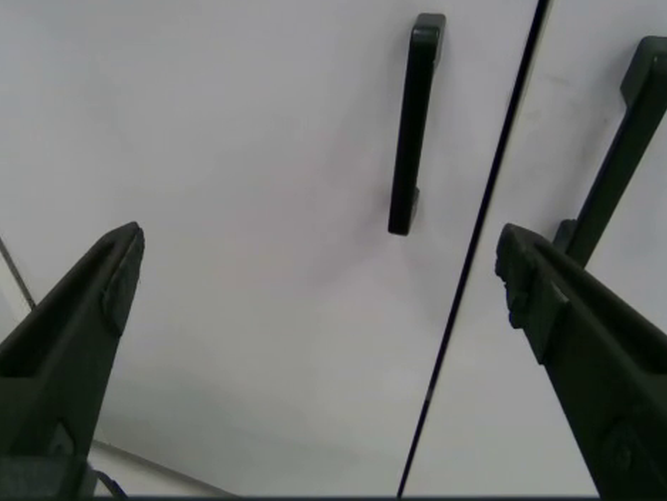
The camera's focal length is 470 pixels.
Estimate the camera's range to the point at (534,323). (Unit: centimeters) 11.1 centimeters
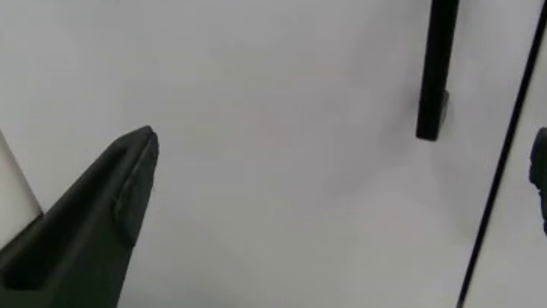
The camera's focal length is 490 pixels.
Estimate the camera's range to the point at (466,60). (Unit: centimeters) 22.5 centimeters
